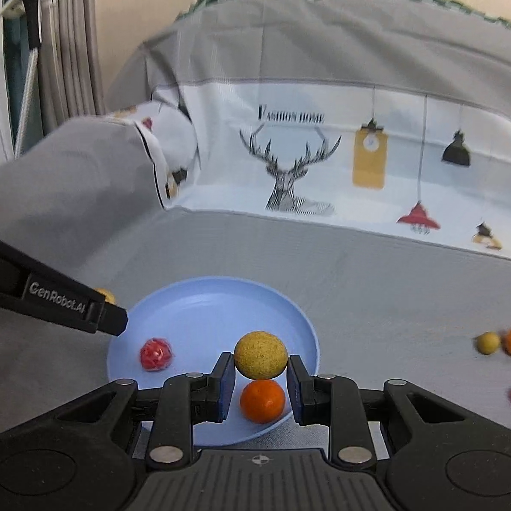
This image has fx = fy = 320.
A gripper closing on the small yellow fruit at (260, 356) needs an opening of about 2.4 centimeters.
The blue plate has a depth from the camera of 35.0 centimeters.
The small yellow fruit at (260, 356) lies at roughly 13.8 centimeters from the camera.
